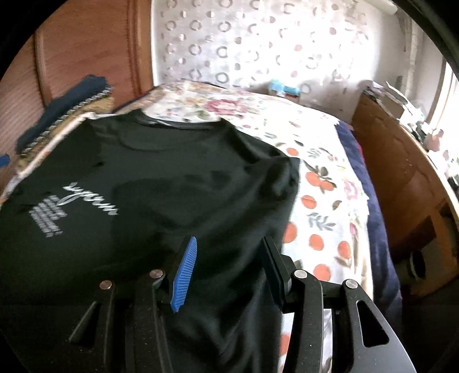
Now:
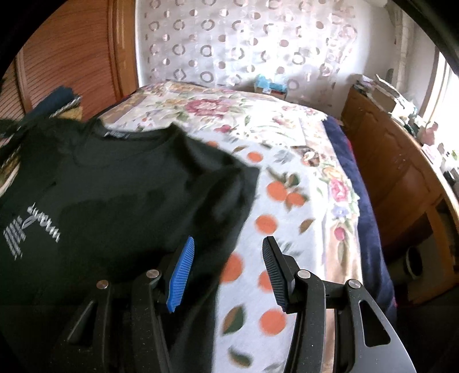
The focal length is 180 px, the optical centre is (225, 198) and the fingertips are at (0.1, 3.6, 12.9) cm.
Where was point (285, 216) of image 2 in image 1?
[321, 197]
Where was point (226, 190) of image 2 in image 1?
[281, 173]
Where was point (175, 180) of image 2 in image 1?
[233, 164]
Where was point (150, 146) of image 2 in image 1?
[201, 135]
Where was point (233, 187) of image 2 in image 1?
[286, 171]
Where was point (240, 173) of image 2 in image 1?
[289, 161]
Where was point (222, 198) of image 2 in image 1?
[279, 179]
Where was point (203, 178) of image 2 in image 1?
[258, 164]
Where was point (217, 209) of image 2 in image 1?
[276, 187]
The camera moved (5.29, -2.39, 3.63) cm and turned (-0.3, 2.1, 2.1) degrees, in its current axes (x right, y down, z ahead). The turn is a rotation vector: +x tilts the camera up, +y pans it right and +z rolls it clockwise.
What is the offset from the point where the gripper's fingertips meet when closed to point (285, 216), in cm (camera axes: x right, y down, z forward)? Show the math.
Same point in image 1: (321, 197)
Lens distortion: too large to triangulate
Depth ~ 16.9 cm
Right of the camera ~ 5.9 cm
Down from the camera ~ 1.8 cm
From the fingertips = (right, down, depth) - fingertips = (5.9, 1.8, 16.9) - (0.1, 3.6, 12.9) = (5.8, -1.8, 4.0) cm
Between the fingers? no
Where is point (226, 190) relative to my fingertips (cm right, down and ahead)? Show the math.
Same point in image 1: (281, 173)
Lens distortion: small
Without the rotation = (281, 173) rotated by (0.3, -2.1, -2.1) degrees = (273, 170)
Shift in x = 273 - 226 = 47 px
Pixels from centre = 273 - 225 = 48 px
Depth = (focal length * move right - pixels from centre * move ahead) / shift = (180 * 5.29 - 48 * 3.63) / 47 = (952.2 - 174.24) / 47 = 777.96 / 47 = 16.6 cm
Right of the camera = (x - centre x) * depth / focal length = (226 - 225) * 16.6 / 180 = 0.1 cm
Down from the camera = (y - centre y) * depth / focal length = (190 - 198) * 16.6 / 180 = -0.7 cm
From the fingertips = (right, down, depth) - fingertips = (0.1, -0.7, 16.6) - (0.1, 3.6, 12.9) = (0.0, -4.3, 3.7) cm
Between the fingers? no
